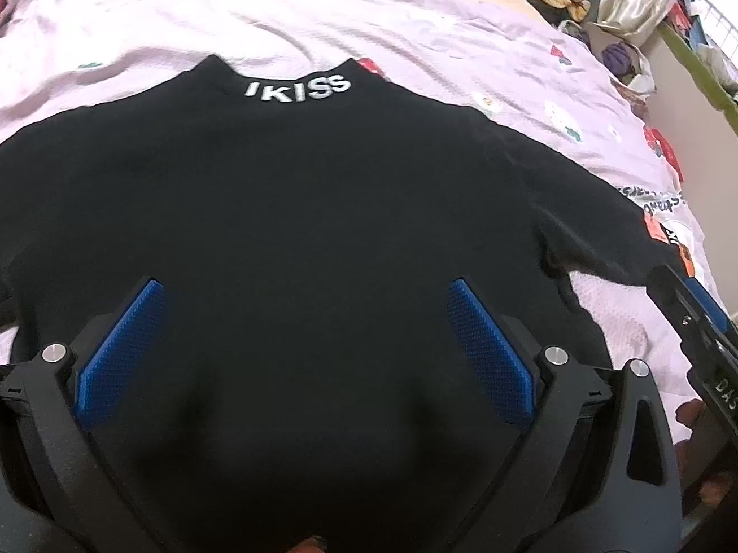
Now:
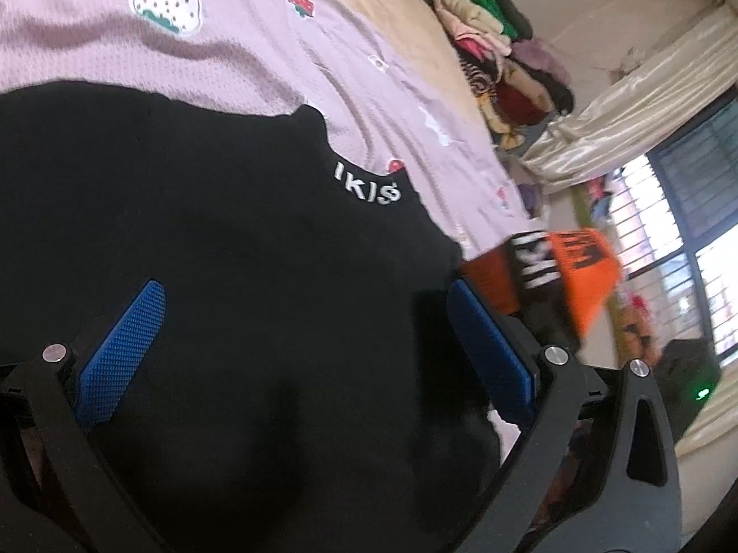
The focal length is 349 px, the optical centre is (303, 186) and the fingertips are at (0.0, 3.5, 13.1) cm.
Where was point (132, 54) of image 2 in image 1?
[72, 94]
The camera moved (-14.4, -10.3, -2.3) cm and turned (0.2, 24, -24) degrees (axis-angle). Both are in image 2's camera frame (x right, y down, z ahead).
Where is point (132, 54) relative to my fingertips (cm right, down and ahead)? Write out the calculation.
In image 1: (72, 94)
Lens distortion: too large to triangulate
Depth ≈ 18.9 cm
Right of the camera ≈ -10.7 cm
Down from the camera ≈ -8.3 cm
From the fingertips = (right, down, depth) - fingertips = (-10.7, -8.3, 18.9) - (0.0, 3.5, 13.1) = (-10.7, -11.8, 5.8) cm
Between the fingers? no
